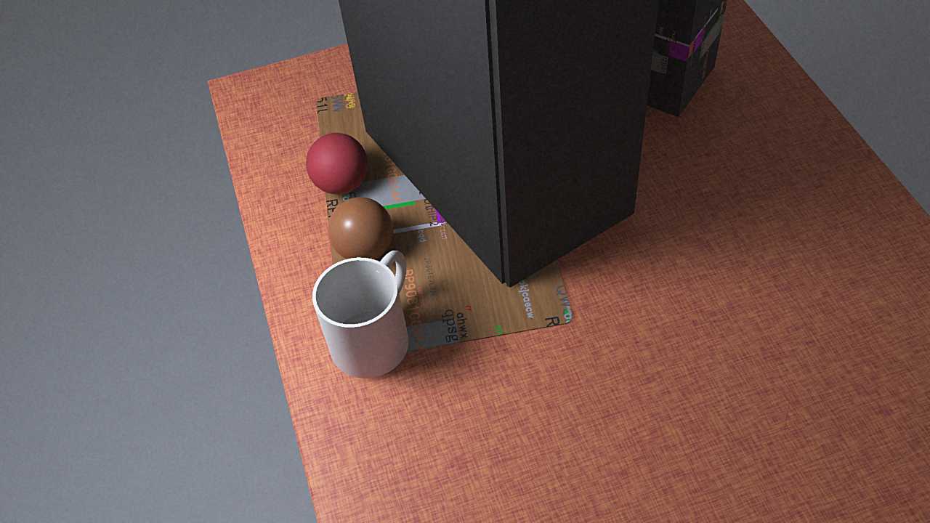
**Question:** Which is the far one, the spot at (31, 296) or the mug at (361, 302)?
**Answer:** the spot at (31, 296)

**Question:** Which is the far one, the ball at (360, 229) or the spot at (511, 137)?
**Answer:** the ball at (360, 229)

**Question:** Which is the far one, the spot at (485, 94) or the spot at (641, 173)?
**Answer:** the spot at (641, 173)

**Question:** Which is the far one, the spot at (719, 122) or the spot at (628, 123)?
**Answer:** the spot at (719, 122)

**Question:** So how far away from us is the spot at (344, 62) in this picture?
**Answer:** 1178 millimeters

